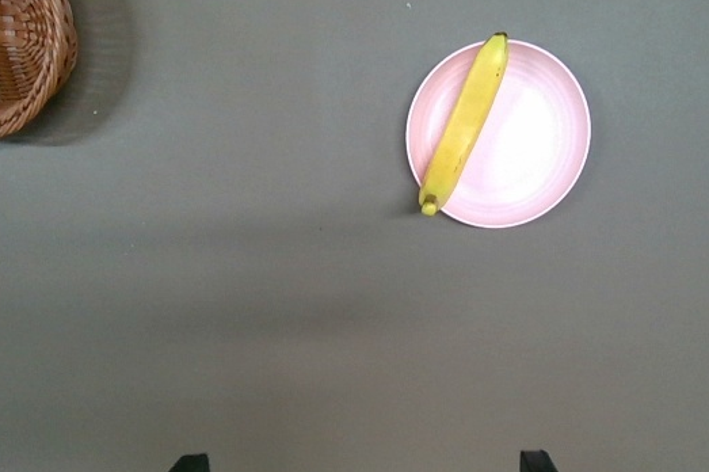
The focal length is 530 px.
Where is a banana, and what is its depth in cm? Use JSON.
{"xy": [483, 83], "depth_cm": 51.9}
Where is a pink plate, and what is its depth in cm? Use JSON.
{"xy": [528, 158], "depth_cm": 58.0}
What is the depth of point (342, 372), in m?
0.66
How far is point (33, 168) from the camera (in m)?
0.61
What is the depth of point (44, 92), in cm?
52.2
